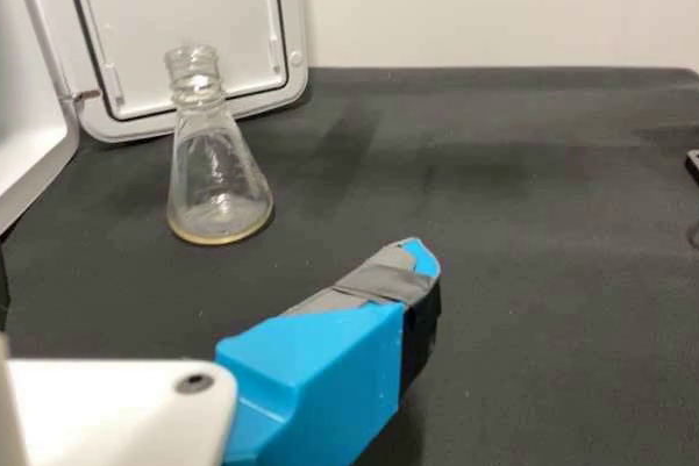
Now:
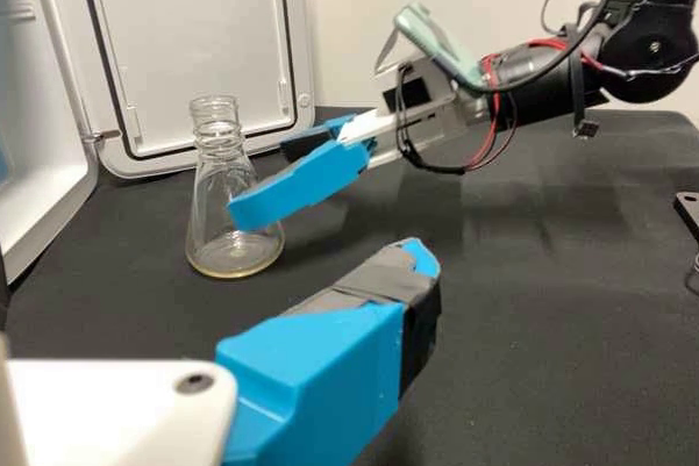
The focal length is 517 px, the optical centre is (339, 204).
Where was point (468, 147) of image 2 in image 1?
[466, 107]
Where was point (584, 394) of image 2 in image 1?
[588, 363]
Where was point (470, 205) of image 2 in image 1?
[470, 165]
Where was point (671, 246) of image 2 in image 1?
[682, 207]
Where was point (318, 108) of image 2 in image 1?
[311, 69]
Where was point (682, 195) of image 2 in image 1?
[694, 154]
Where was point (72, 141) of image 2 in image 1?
[49, 102]
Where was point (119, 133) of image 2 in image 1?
[99, 93]
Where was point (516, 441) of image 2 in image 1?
[515, 412]
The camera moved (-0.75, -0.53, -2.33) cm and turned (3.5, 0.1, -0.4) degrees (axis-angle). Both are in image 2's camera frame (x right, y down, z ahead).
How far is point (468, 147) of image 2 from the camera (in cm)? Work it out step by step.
Same point in image 1: (466, 107)
Lens distortion: small
Without the rotation = (466, 107) rotated by (-3.5, -0.1, 0.4) degrees = (464, 140)
Shift in y = 140 - 147 = -7 px, too small to triangulate
Depth ~ 64.3 cm
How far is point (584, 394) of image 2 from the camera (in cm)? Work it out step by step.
Same point in image 1: (588, 363)
Lens distortion: small
Without the rotation = (588, 363) rotated by (-3.5, -0.1, 0.4) degrees = (591, 400)
Shift in x = 591 - 584 = 7 px, too small to triangulate
Depth ~ 28.4 cm
